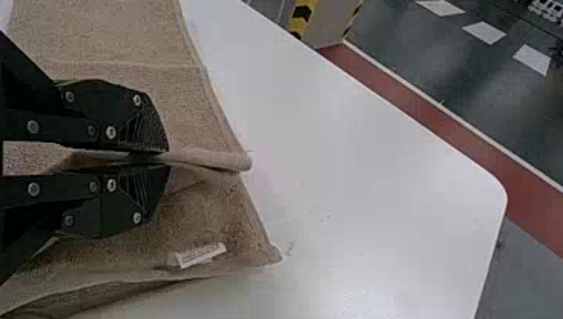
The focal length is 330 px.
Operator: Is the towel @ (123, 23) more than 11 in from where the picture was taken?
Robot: Yep
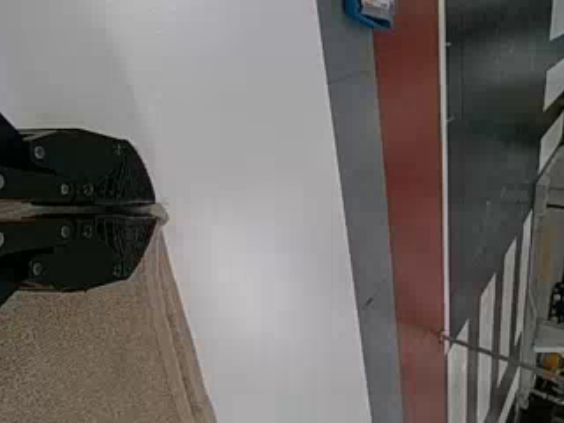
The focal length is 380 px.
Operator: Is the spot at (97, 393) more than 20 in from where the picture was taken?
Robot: Nope
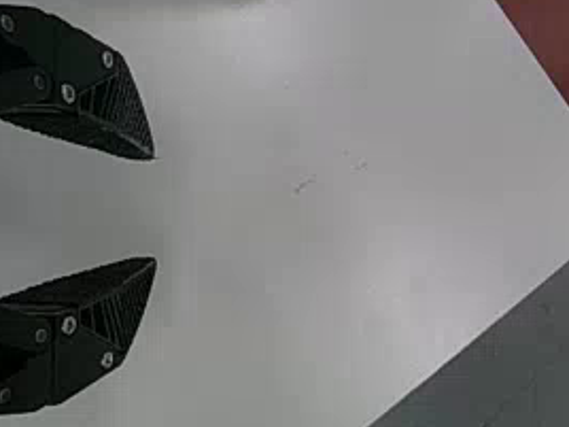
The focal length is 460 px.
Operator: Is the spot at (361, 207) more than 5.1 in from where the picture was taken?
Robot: Yep
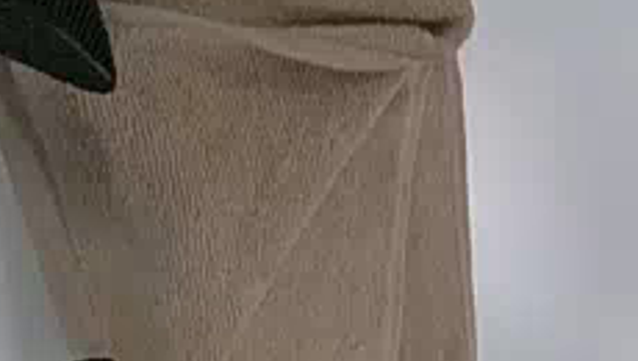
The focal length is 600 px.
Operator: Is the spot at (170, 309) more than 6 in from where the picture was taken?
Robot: Yep
